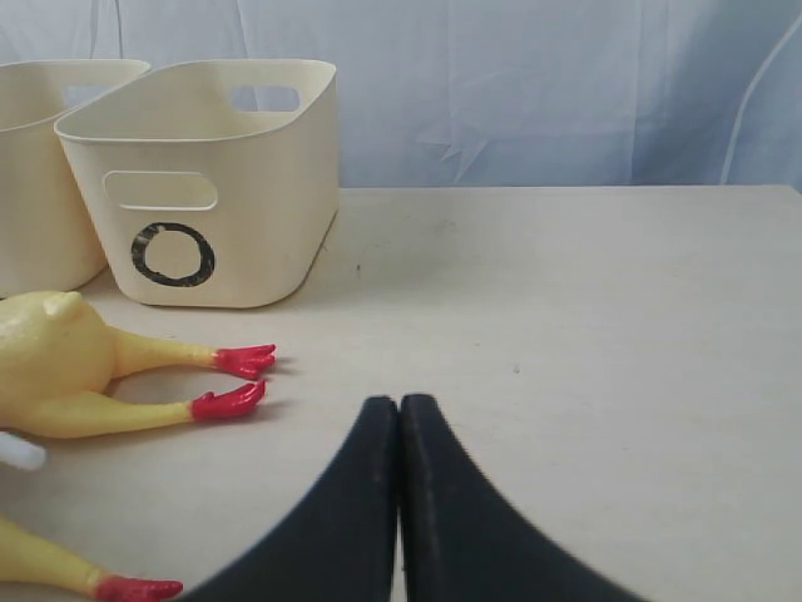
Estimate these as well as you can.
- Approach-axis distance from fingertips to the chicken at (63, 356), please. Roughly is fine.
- Around 22 cm
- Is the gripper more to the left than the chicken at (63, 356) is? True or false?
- False
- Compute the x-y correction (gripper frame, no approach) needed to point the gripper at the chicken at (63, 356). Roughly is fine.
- Left 19 cm, down 10 cm
